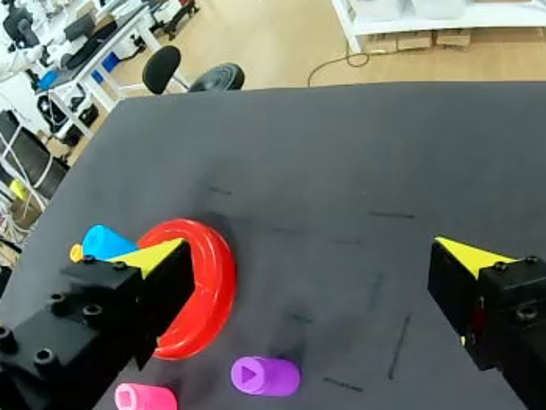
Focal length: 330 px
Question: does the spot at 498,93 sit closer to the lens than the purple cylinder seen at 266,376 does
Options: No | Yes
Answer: No

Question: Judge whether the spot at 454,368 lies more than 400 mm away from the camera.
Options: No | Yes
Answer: No

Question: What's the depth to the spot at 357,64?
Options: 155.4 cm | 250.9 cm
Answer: 155.4 cm

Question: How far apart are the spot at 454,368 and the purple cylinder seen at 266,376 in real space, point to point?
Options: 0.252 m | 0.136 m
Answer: 0.136 m

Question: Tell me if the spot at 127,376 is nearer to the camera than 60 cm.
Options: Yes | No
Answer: Yes

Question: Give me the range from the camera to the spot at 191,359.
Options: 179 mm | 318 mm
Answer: 318 mm

